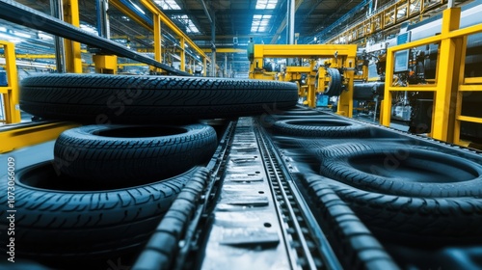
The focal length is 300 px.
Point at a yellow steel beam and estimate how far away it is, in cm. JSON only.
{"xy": [446, 77], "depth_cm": 291.7}
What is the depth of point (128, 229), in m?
1.42
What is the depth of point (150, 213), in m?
1.45
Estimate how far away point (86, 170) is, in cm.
163.2
